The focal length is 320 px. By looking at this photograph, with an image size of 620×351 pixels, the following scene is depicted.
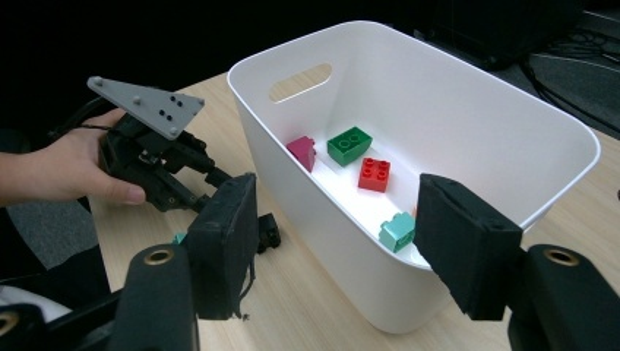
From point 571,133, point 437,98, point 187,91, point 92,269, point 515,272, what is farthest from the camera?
point 187,91

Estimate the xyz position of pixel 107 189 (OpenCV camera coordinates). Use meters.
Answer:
(-0.181, 0.013, 0.283)

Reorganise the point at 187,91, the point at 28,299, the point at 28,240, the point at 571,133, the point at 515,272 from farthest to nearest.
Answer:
the point at 28,240, the point at 187,91, the point at 28,299, the point at 571,133, the point at 515,272

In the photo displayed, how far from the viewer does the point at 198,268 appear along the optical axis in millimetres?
70

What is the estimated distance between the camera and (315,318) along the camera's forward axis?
28.3 cm

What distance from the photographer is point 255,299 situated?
29.8cm

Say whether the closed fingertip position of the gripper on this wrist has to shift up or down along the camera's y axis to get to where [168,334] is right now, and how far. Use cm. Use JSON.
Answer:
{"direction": "down", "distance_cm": 1.8}

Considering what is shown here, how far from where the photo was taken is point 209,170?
13.80 inches

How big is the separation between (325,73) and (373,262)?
42.9 centimetres

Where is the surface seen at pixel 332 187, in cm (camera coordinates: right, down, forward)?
(2.7, 1.5, 37.6)

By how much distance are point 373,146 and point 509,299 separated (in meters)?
0.353

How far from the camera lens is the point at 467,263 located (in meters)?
0.072

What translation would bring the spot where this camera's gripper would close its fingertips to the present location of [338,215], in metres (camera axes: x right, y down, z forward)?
(0.009, 0.018, 0.078)

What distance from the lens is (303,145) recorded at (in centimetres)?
37.9

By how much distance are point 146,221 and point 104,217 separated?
55 millimetres

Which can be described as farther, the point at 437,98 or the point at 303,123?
the point at 303,123

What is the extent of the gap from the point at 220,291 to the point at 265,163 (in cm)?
22.6

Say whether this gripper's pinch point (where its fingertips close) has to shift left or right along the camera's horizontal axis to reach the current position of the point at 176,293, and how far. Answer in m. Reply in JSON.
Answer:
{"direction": "left", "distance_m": 0.033}

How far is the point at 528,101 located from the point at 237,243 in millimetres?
260

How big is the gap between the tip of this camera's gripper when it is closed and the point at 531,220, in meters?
0.127

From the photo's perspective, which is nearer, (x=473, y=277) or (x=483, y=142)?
(x=473, y=277)

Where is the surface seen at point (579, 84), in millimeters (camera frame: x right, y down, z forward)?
(1317, -443, 1537)

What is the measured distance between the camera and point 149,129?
10.63 inches

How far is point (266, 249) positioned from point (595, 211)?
0.359 meters

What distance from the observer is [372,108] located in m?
0.399

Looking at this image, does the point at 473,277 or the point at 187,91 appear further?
the point at 187,91

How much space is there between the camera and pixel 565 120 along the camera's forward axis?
226mm
